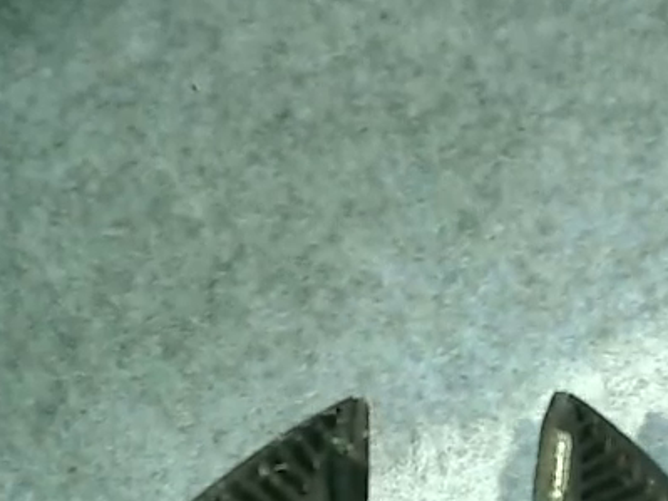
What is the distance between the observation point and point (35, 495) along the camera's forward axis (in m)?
0.198

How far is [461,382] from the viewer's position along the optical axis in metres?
0.175

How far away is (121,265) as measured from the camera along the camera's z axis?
0.191 metres

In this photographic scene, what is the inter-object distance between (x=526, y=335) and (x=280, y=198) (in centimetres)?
6.7

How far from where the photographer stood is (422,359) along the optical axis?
0.579 ft

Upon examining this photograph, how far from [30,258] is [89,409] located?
0.040 meters

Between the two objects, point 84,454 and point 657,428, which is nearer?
point 657,428

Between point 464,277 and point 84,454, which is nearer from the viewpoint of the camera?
point 464,277

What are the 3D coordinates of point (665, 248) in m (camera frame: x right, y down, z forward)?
(0.075, 0.000, 0.164)

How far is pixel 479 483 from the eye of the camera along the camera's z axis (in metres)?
0.174

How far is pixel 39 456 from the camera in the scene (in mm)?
198

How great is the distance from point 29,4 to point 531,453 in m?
0.161

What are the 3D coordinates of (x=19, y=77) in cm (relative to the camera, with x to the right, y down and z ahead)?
(-7.5, -4.2, 19.5)

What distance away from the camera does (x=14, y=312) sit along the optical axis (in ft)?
0.648

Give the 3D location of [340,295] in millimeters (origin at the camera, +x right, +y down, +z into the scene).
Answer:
(2, 11, 180)

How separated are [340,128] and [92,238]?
67 mm

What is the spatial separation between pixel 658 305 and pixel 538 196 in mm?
37

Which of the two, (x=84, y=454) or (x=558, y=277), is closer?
(x=558, y=277)

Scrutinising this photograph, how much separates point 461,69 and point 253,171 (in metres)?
0.054

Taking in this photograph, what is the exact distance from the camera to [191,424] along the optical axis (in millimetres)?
189

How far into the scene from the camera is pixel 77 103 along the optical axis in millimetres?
192
